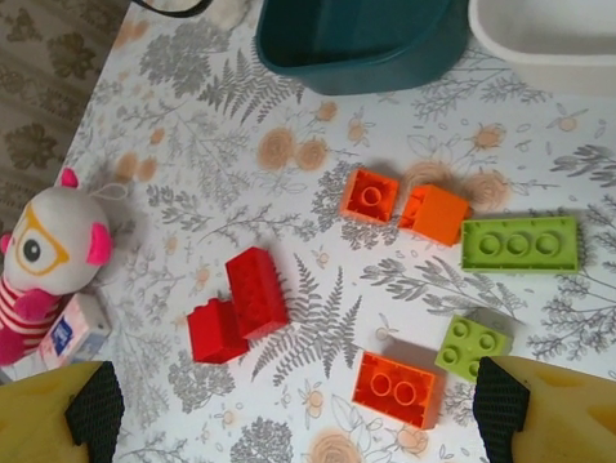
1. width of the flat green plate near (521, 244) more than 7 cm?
nope
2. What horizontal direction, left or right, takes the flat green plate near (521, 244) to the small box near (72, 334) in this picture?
left
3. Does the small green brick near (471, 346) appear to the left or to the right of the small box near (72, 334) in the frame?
right
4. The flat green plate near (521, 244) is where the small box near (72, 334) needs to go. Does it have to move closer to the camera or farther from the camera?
closer
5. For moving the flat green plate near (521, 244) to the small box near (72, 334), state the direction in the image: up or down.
down
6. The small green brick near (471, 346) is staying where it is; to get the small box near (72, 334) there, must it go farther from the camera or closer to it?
closer
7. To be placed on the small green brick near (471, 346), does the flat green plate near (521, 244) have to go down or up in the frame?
down
